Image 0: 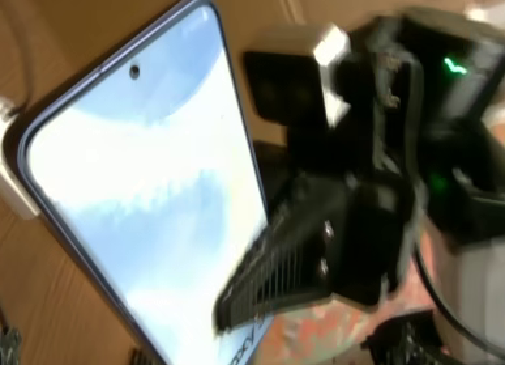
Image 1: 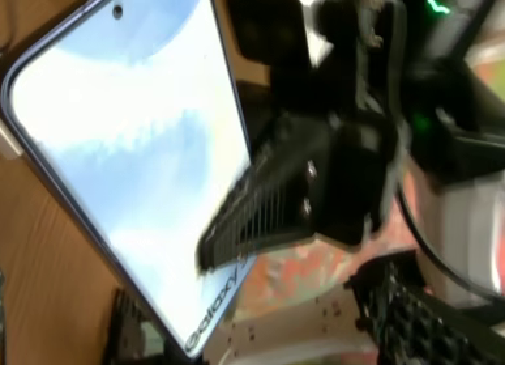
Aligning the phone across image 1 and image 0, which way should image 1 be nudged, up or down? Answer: down
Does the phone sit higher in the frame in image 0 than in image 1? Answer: no
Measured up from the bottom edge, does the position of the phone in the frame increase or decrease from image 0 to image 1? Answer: increase
